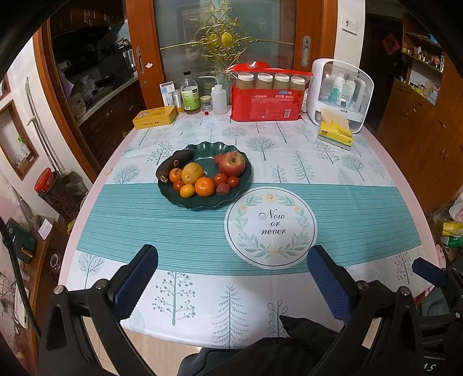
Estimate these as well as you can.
Tell me the width of the apple located at 232,165 in the real world.
Options: 6 cm | 10 cm

6 cm

Tell me: the dark green wavy plate or the apple located at 232,165, which is nearer the camera?
Options: the dark green wavy plate | the apple

the apple

